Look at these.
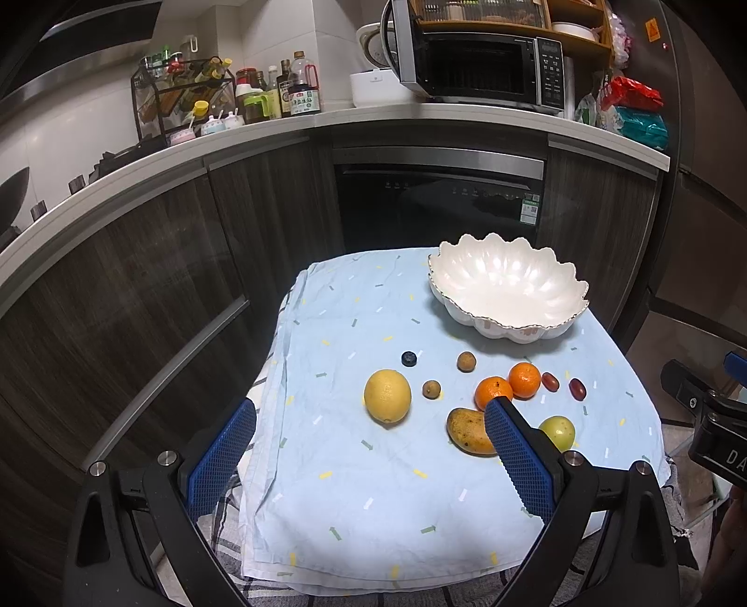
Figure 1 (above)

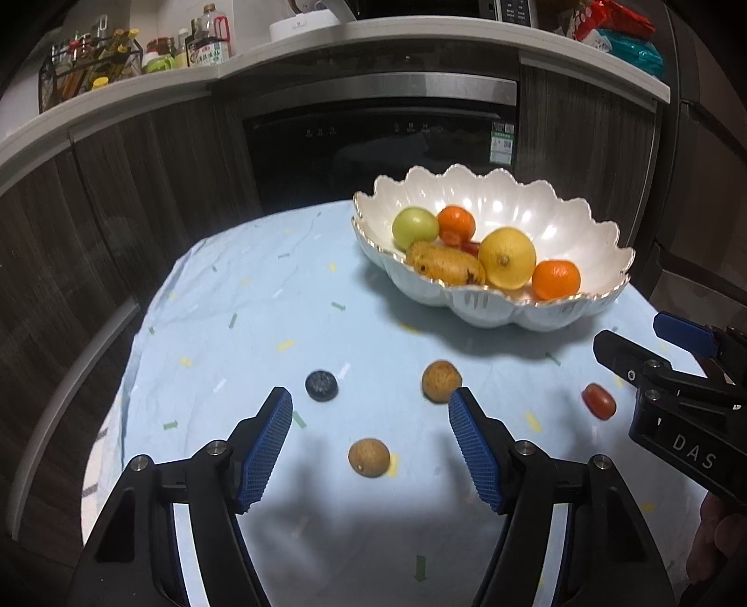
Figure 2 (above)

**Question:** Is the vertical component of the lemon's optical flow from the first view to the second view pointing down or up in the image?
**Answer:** up

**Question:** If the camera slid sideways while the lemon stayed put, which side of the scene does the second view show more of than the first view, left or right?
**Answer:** left

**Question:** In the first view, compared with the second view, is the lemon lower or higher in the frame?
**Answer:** lower

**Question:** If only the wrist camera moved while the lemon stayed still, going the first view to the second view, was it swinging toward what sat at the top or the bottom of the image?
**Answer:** the bottom

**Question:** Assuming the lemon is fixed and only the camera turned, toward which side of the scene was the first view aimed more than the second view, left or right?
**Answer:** right

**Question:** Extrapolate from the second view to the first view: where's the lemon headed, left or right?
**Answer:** left

